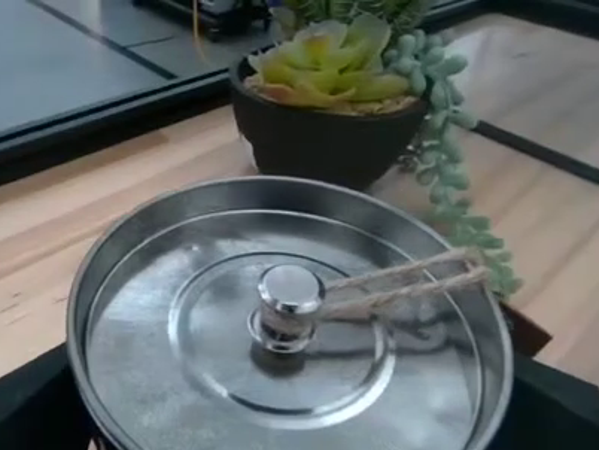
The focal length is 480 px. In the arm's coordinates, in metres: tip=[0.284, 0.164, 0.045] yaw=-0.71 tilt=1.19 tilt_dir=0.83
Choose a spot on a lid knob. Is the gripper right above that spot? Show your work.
Lid knob: at (289, 285)
Spot straight below the gripper: (276, 357)
Gap right in the picture ≈ -0.002 m
Gap up in the picture ≈ -0.006 m, ignoring height (the point only appears above the landing spot because of the viewpoint)
Picture right, in the arm's axes = (cos(yaw), sin(yaw)) = (cos(-0.71), sin(-0.71)) = (0.758, -0.652)
Picture up, in the arm's axes = (-sin(yaw), cos(yaw)) = (0.652, 0.758)
Move = gap right * picture right + gap up * picture up = -0.002 * (0.758, -0.652) + (-0.006) * (0.652, 0.758) = (-0.005, -0.003) m
Target = tip + move = (0.284, 0.164) + (-0.005, -0.003) = (0.279, 0.161) m
Distance to move = sqrt((-0.005)^2 + (-0.003)^2) = 0.006 m
Lined up (within 0.02 m)? 0.006 < 0.02, so yes
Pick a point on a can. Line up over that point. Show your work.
Can: at (315, 431)
Spot straight below the gripper: (276, 357)
Gap right in the picture ≈ 0.003 m
Gap up in the picture ≈ -0.028 m
Picture right, in the arm's axes = (cos(yaw), sin(yaw)) = (cos(-0.71), sin(-0.71)) = (0.758, -0.652)
Picture up, in the arm's axes = (-sin(yaw), cos(yaw)) = (0.652, 0.758)
Move = gap right * picture right + gap up * picture up = 0.003 * (0.758, -0.652) + (-0.028) * (0.652, 0.758) = (-0.016, -0.023) m
Target = tip + move = (0.284, 0.164) + (-0.016, -0.023) = (0.268, 0.141) m
Distance to move = sqrt((-0.016)^2 + (-0.023)^2) = 0.028 m
Lined up to begin with (within 0.02 m)? 0.028 >= 0.02, so no
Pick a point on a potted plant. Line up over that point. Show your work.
Potted plant: at (344, 96)
Spot straight below the gripper: (276, 357)
Gap right in the picture ≈ 0.038 m
Gap up in the picture ≈ 0.135 m
Picture right, in the arm's axes = (cos(yaw), sin(yaw)) = (cos(-0.71), sin(-0.71)) = (0.758, -0.652)
Picture up, in the arm's axes = (-sin(yaw), cos(yaw)) = (0.652, 0.758)
Move = gap right * picture right + gap up * picture up = 0.038 * (0.758, -0.652) + 0.135 * (0.652, 0.758) = (0.117, 0.078) m
Target = tip + move = (0.284, 0.164) + (0.117, 0.078) = (0.401, 0.242) m
Distance to move = sqrt(0.117^2 + 0.078^2) = 0.141 m
Lined up to begin with (within 0.02 m)? 0.141 >= 0.02, so no
